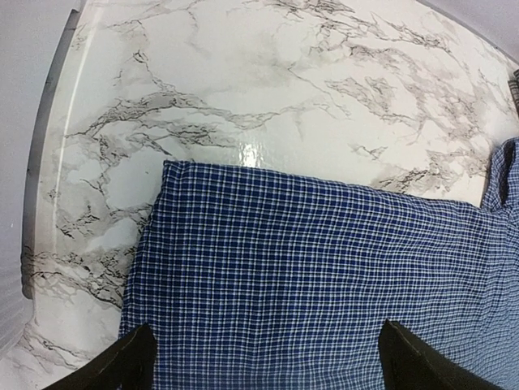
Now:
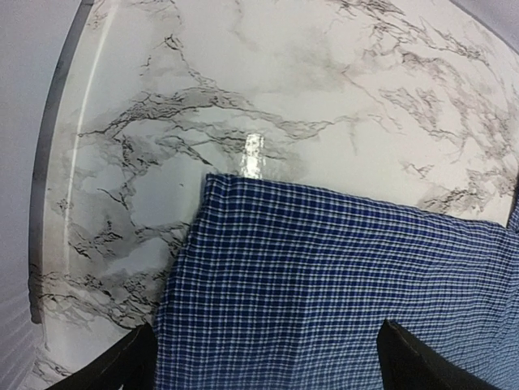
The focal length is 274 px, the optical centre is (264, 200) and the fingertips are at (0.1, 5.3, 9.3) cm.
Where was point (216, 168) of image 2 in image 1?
[175, 157]
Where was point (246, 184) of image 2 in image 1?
[197, 167]
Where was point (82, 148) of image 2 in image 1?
[68, 147]
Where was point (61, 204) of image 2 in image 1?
[50, 193]
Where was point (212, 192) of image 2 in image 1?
[168, 174]
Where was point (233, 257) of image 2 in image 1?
[190, 232]
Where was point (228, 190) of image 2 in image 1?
[182, 173]
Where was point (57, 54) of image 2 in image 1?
[46, 71]
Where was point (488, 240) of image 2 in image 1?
[457, 218]
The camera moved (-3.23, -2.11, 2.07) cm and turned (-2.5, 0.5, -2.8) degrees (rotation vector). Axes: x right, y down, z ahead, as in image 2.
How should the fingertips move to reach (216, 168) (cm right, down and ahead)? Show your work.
Match in image 1: (175, 157)
Lens distortion: too large to triangulate
Depth: about 15.3 cm
Right of the camera = (x - centre x) * depth / focal length = (216 - 264) * 15.3 / 274 = -2.7 cm
Down from the camera = (y - centre y) * depth / focal length = (168 - 200) * 15.3 / 274 = -1.8 cm
From the fingertips = (right, down, depth) - fingertips = (-2.7, -1.8, 15.3) - (0.1, 5.3, 9.3) = (-2.8, -7.1, 6.0) cm
Would closing now pinch that exact spot? no
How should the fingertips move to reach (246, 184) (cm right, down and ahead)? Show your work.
Match in image 1: (197, 167)
Lens distortion: small
Corrected for the turn = (197, 167) rotated by (2.5, -0.5, 2.8) degrees = (196, 151)
Shift in x = 196 - 246 = -50 px
Pixels from centre = 196 - 264 = -68 px
Depth = (focal length * move right - pixels from centre * move ahead) / shift = (274 * (-3.23) - (-68) * 2.07) / (-50) = (-885.02 - (-140.76)) / (-50) = -744.26 / (-50) = 14.9 cm
Right of the camera = (x - centre x) * depth / focal length = (246 - 264) * 14.9 / 274 = -1.0 cm
Down from the camera = (y - centre y) * depth / focal length = (184 - 200) * 14.9 / 274 = -0.9 cm
From the fingertips = (right, down, depth) - fingertips = (-1.0, -0.9, 14.9) - (0.1, 5.3, 9.3) = (-1.1, -6.2, 5.6) cm
Would closing now pinch that exact spot? no
